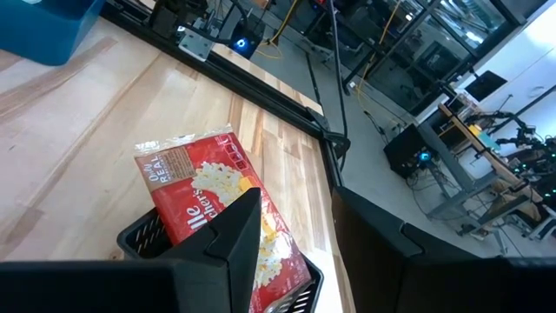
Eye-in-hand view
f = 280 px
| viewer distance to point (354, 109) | 4162 mm |
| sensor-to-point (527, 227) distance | 3444 mm |
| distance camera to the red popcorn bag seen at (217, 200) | 236 mm |
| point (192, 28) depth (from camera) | 481 mm |
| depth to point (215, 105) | 471 mm |
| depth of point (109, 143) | 300 mm |
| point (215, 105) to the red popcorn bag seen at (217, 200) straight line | 269 mm |
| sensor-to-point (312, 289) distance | 262 mm |
